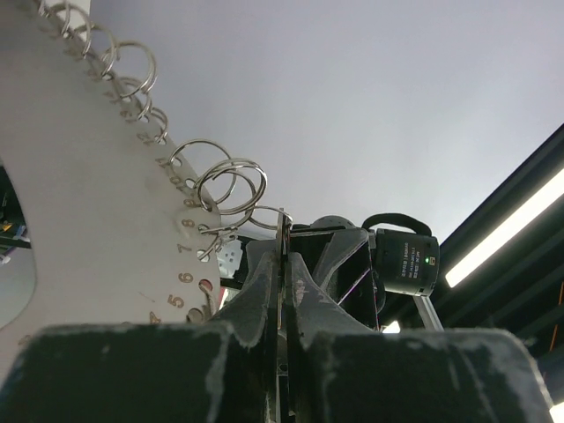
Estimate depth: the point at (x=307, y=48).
~59.6 cm
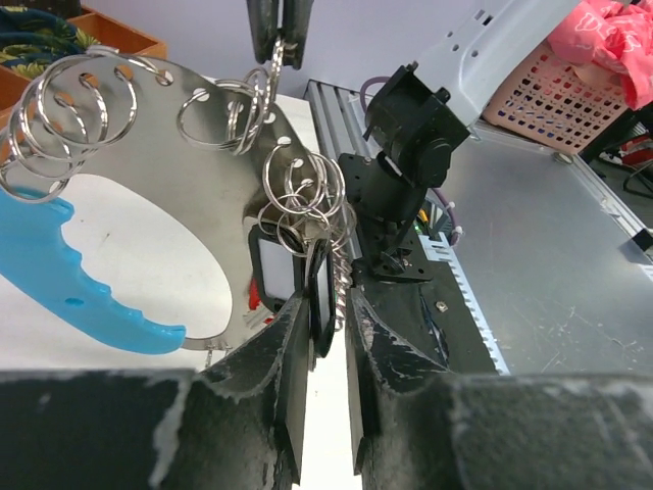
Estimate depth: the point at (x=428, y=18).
~60.6 cm
